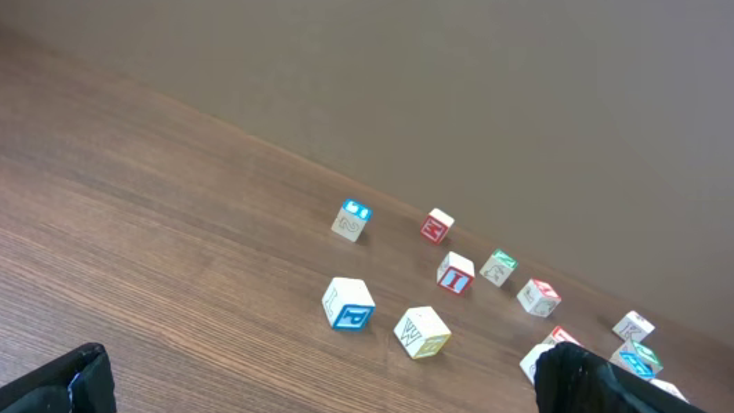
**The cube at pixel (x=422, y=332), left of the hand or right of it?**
Right.

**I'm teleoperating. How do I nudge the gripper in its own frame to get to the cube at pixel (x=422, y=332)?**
Right: 7.2 centimetres, then down: 17.9 centimetres, then forward: 21.4 centimetres.

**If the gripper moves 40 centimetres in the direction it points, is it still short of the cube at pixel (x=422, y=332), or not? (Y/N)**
N.

